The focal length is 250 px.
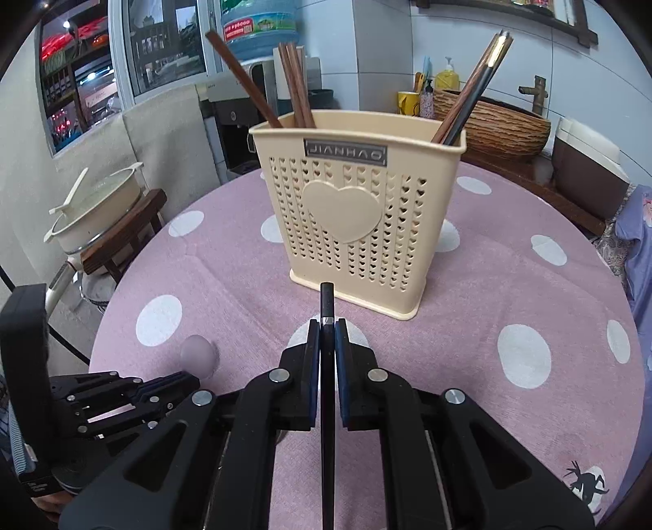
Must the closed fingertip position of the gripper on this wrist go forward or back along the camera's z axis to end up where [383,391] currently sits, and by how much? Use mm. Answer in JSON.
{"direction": "back", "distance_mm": 61}

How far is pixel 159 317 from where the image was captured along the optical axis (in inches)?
9.07

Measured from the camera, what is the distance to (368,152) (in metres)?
0.126

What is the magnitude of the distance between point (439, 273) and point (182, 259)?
12.51 inches

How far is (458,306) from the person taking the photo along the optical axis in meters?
0.214

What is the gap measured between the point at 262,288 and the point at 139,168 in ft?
1.827

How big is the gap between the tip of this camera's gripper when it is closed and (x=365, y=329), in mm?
87

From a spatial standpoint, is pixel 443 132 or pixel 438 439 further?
pixel 443 132

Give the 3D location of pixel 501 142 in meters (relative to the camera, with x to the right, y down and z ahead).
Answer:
(0.432, -0.298, 0.455)

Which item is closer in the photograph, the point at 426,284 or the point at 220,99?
the point at 426,284

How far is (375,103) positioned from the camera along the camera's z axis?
2.395ft

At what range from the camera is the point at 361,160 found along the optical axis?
13.2 cm

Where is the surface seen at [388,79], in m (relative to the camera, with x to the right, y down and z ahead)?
(0.225, -0.670, 0.714)

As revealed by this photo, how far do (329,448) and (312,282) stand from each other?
166mm

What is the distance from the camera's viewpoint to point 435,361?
0.587 feet

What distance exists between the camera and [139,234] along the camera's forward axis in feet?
1.423

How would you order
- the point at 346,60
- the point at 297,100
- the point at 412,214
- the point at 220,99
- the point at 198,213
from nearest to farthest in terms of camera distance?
the point at 412,214 < the point at 297,100 < the point at 198,213 < the point at 346,60 < the point at 220,99

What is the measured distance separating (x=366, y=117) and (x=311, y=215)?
3.57 inches

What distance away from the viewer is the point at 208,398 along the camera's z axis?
0.061 m

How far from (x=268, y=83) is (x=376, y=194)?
67.8 cm

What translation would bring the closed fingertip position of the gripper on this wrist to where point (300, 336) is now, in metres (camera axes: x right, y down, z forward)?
(-0.023, 0.025, 0.076)

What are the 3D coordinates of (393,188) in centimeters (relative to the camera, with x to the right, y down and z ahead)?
(3.8, -4.2, 13.5)

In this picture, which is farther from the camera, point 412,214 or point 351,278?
point 351,278

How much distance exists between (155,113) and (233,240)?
2.499 feet

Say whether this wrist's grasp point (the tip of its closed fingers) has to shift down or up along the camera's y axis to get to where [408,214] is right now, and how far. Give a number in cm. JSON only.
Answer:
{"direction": "up", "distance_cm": 6.6}

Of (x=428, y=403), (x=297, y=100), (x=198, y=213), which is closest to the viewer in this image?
(x=428, y=403)

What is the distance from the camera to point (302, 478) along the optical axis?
123mm
